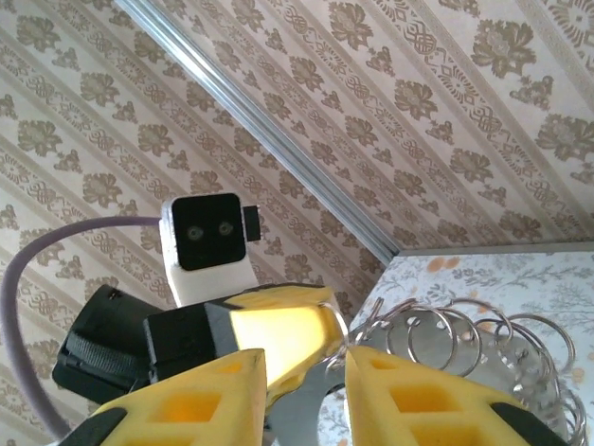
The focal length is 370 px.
Compute the depth of the spot at pixel (302, 78) in camera coordinates. About 638 millimeters.
Need depth of the spot at pixel (247, 151) from the camera. Roughly 817 millimeters from the viewpoint.
What's the camera's distance to the spot at pixel (472, 92)? Looks like 460 millimeters.
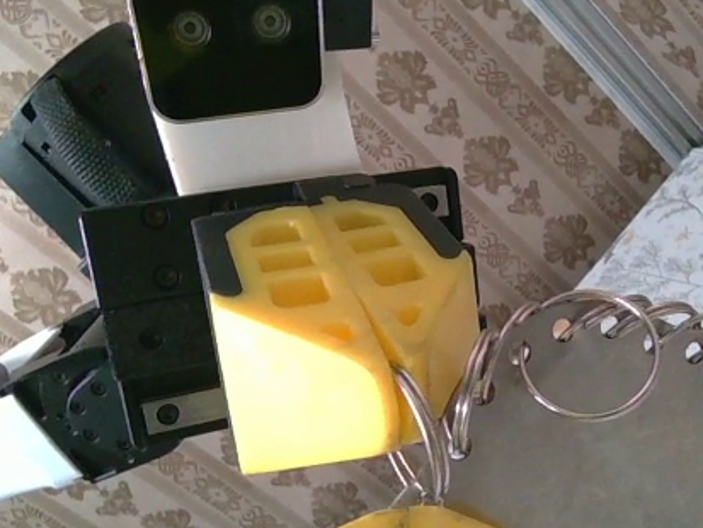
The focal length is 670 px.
Compute the depth of the spot at pixel (322, 206) in camera coordinates. About 152 millimeters.
Need depth of the spot at pixel (113, 290) from the camera. Roughly 164 millimeters from the viewpoint.
What's the camera's distance to the spot at pixel (201, 114)? Looks like 162 millimeters.
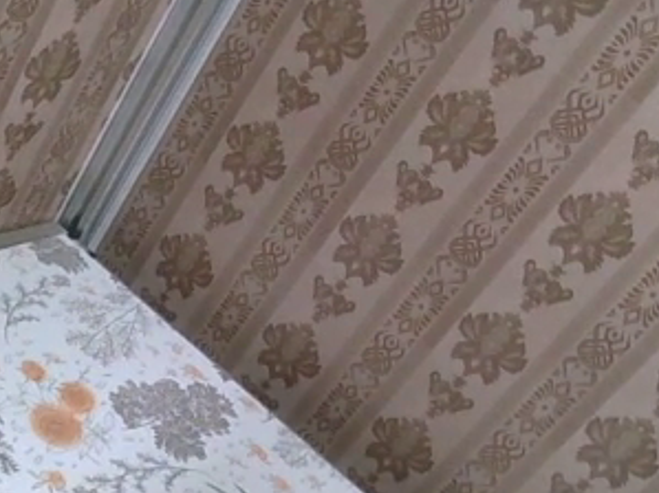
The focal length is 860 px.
Compute the depth of the spot at pixel (549, 119) in camera coordinates. About 736 millimeters.
Need depth of the spot at pixel (428, 174) from the camera. Roughly 776 millimeters from the viewpoint.
What's the camera's distance to the spot at pixel (373, 485)? Looks like 842 millimeters.
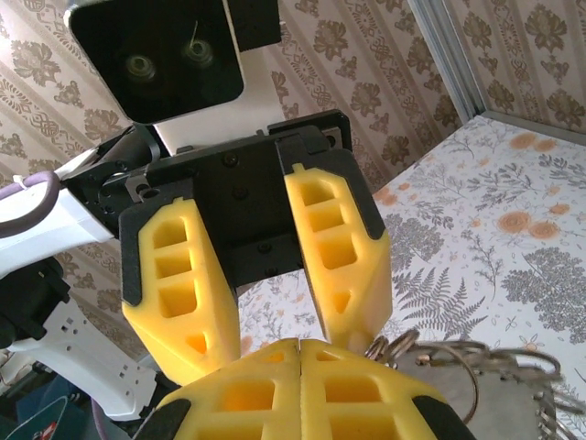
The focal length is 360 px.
Compute the depth of the spot at pixel (366, 121) in camera coordinates. About 747 millimeters.
Need depth of the spot at pixel (553, 115) from the camera. Roughly 594 millimeters from the viewpoint.
What's the camera's distance to the spot at pixel (132, 417)? Looks like 472 millimeters.
